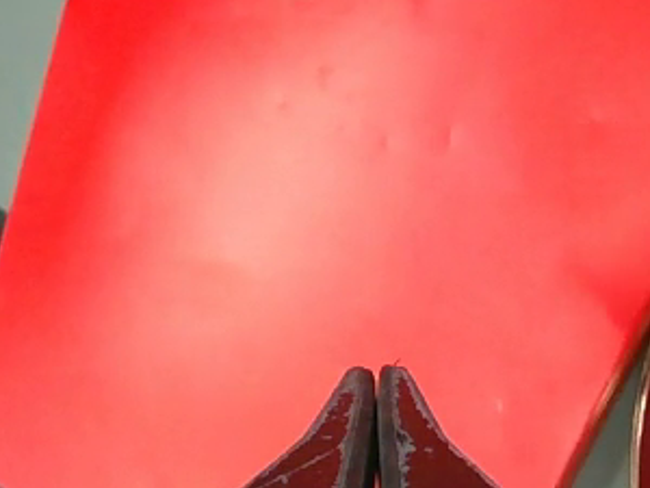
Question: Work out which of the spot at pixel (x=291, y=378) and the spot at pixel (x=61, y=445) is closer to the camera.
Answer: the spot at pixel (x=291, y=378)

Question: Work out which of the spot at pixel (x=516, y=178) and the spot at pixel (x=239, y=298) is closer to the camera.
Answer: the spot at pixel (x=516, y=178)

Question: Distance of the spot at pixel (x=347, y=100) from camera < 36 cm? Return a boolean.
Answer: true

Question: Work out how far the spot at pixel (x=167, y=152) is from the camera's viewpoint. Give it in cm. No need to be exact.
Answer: about 26 cm

